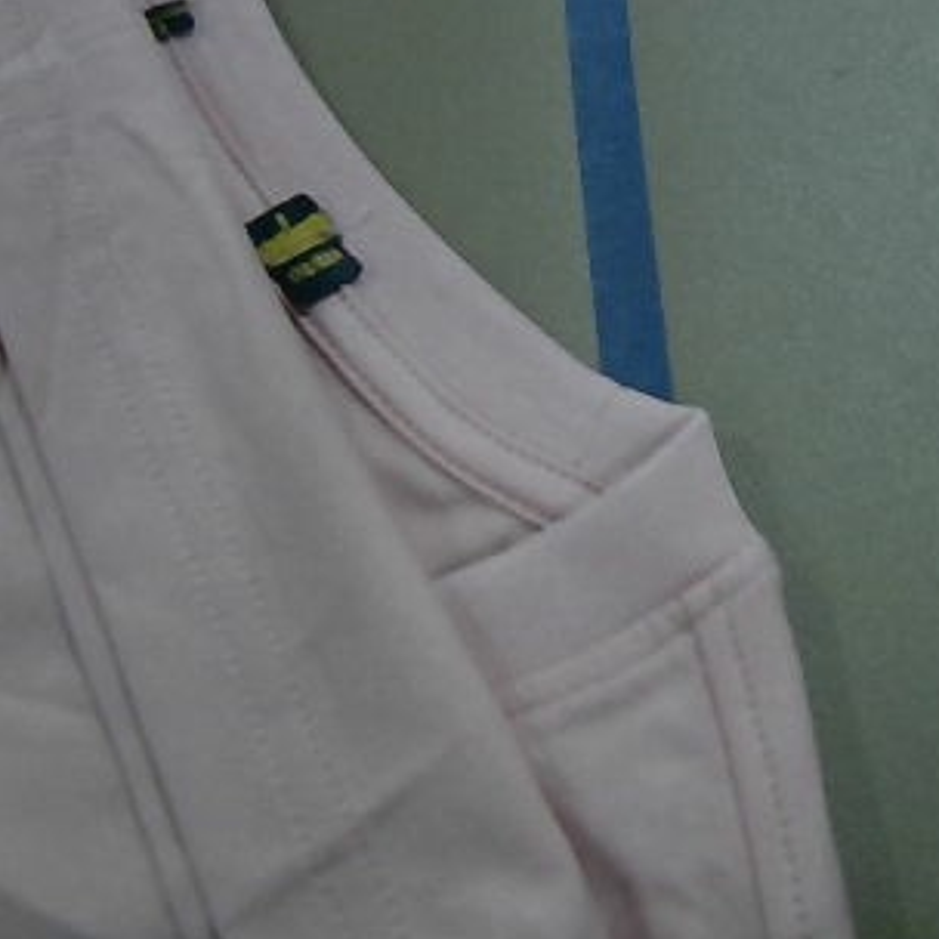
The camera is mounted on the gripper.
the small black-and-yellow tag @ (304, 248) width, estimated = 12 millimetres
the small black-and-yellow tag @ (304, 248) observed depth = 213 millimetres
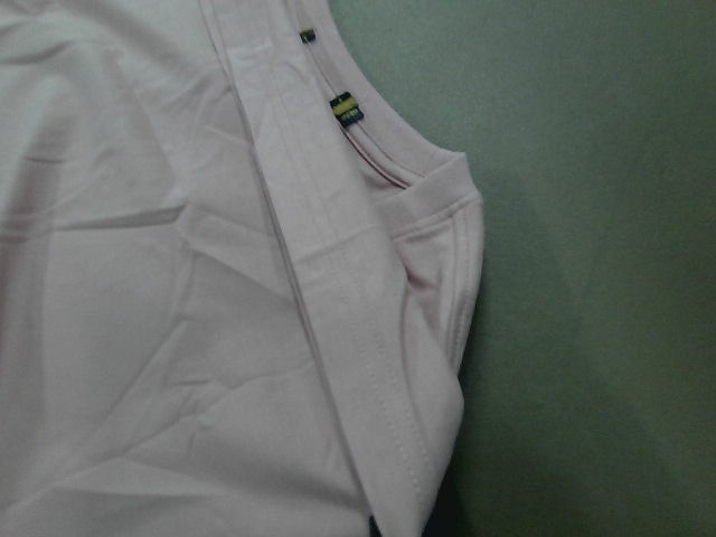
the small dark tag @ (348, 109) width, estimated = 13 millimetres
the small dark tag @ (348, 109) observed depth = 253 millimetres
